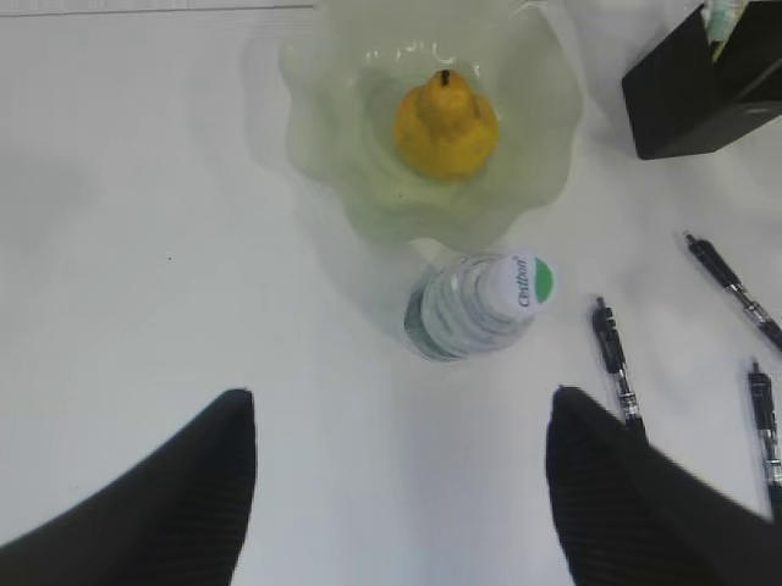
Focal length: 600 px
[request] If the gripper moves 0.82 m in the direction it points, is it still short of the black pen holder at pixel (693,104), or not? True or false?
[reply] False
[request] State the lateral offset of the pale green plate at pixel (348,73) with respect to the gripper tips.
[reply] 0.038 m to the left
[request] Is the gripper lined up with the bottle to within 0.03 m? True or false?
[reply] False
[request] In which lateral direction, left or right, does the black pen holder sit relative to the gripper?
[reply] Right
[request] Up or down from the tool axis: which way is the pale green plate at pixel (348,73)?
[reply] Up
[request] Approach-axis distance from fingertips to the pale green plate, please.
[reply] 0.383 m
